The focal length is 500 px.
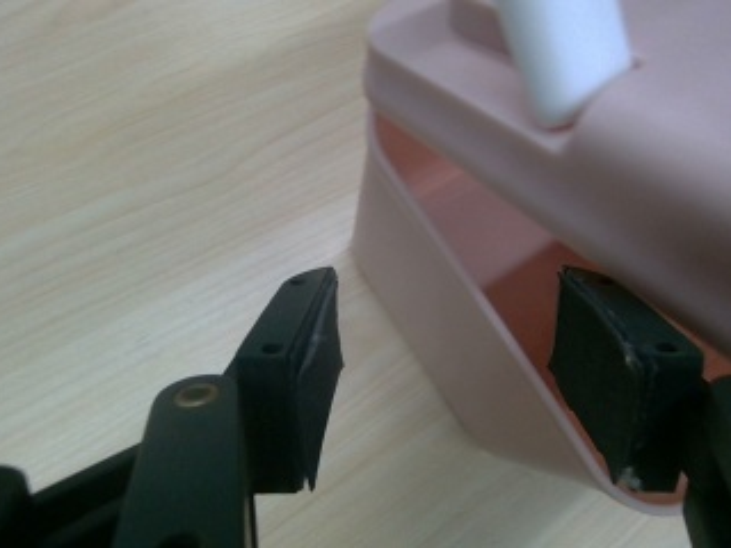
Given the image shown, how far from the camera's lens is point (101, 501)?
0.215 feet

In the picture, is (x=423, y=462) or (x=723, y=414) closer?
(x=723, y=414)

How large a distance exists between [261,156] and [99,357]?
13.2cm

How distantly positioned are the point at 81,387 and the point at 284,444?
0.683 ft

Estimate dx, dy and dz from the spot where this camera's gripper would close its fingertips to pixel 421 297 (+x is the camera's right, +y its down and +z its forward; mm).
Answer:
(6, 2, 90)

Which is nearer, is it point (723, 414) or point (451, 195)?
point (723, 414)

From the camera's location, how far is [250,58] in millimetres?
299

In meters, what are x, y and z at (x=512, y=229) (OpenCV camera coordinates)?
(0.087, -0.026, 0.286)

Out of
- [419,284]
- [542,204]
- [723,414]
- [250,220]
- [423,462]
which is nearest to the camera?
[723,414]

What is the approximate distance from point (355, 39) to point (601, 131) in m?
0.25

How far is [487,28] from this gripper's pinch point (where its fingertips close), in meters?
0.07

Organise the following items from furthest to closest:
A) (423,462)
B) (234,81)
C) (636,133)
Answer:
(234,81) > (423,462) > (636,133)

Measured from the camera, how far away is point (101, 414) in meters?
0.24

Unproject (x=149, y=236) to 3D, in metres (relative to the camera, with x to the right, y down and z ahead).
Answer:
(-0.111, -0.020, 0.265)

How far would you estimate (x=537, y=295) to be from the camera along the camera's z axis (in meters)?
0.28

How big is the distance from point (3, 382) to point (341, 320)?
159 mm

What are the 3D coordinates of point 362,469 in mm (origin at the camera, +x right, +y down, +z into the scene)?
(-1, 97, 247)

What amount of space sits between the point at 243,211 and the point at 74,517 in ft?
0.72

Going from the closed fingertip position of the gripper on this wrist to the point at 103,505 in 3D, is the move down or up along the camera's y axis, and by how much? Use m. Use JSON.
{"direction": "down", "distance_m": 0.022}

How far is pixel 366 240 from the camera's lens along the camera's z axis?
23.2 cm

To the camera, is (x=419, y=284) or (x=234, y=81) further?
(x=234, y=81)

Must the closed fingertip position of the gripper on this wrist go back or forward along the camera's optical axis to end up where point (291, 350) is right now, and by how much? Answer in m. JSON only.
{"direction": "back", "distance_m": 0.036}

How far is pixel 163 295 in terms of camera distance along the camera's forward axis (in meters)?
0.26

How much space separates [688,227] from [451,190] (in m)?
0.20

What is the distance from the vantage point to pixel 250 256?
0.27 meters

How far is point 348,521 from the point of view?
0.24 metres

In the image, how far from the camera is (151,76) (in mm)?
288
